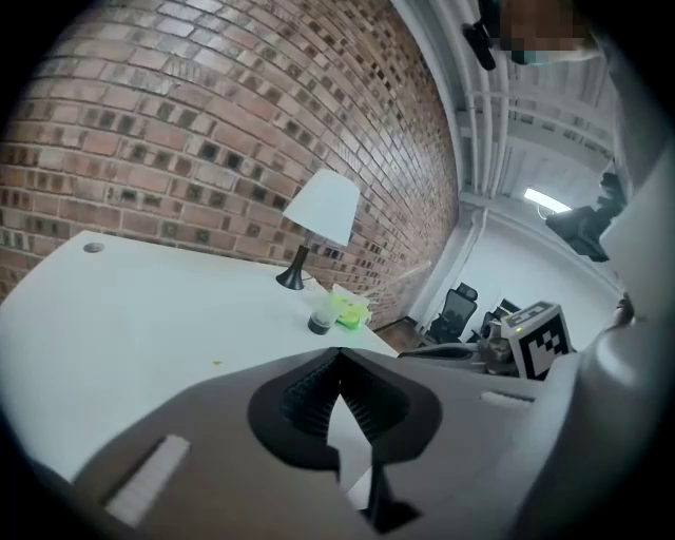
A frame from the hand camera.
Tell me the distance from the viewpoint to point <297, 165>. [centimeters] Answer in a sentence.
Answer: Point <297, 165> is at a depth of 48.3 cm.
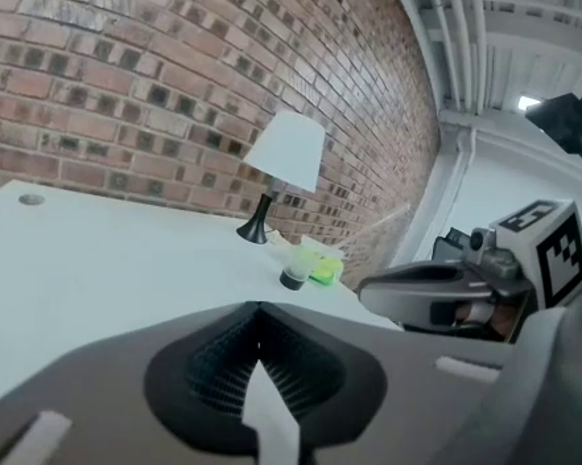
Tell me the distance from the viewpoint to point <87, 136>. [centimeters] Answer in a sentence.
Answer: Point <87, 136> is at a depth of 27.6 cm.
